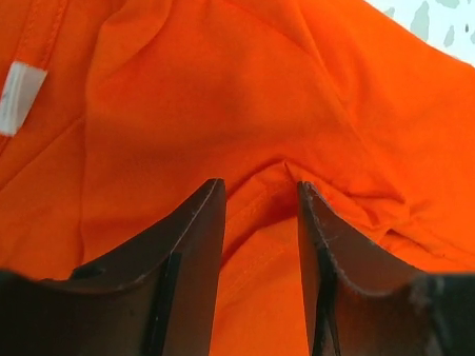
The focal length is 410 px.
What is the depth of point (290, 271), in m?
0.221
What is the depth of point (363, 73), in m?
0.207
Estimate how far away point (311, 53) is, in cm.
18.1
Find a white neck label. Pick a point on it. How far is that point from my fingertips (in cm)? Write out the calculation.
Where the fingertips would meet: pixel (260, 189), depth ≈ 14.8 cm
White neck label: pixel (19, 97), depth ≈ 16.0 cm
Forward = object depth - fingertip depth = 16.0 - 14.8 = 1.2 cm
Right of the fingertips ≈ -9.5 cm
Down from the fingertips ≈ -3.4 cm
Straight-line distance = sqrt(forward^2 + right^2 + down^2) = sqrt(1.2^2 + (-9.5)^2 + (-3.4)^2) = 10.2 cm
